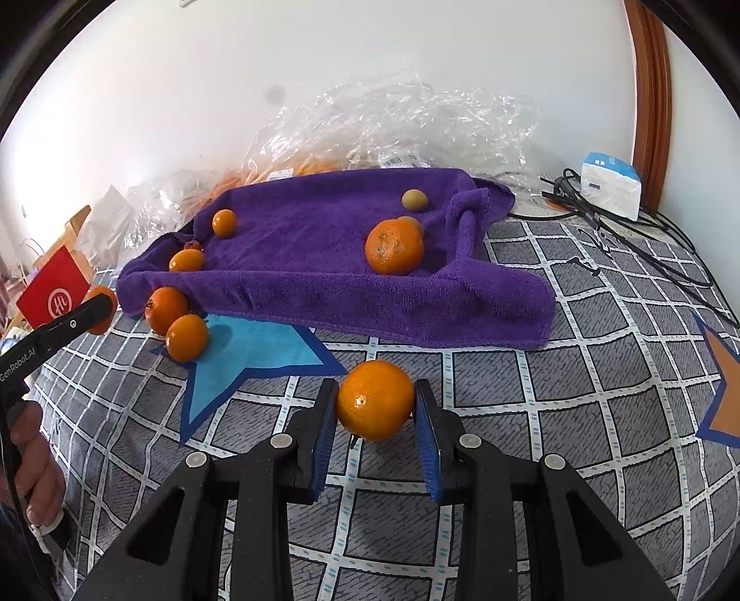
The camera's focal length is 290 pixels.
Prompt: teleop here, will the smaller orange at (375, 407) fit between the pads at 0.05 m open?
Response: Yes

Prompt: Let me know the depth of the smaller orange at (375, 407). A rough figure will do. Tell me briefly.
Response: Estimated at 0.10 m.

